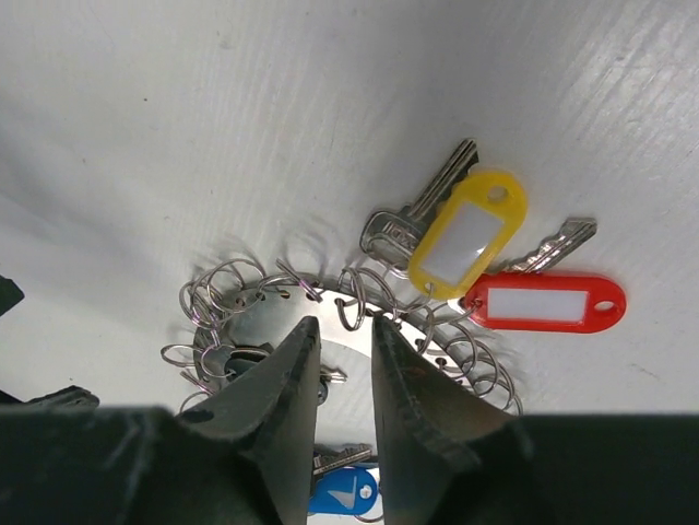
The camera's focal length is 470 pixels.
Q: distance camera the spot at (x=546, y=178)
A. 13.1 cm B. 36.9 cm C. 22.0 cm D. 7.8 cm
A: A
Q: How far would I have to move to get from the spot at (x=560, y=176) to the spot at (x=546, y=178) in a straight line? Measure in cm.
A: 0.4 cm.
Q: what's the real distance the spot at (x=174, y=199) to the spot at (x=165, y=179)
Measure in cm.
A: 0.8 cm.
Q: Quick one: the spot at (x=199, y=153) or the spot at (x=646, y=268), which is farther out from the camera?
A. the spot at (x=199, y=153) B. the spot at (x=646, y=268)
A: A
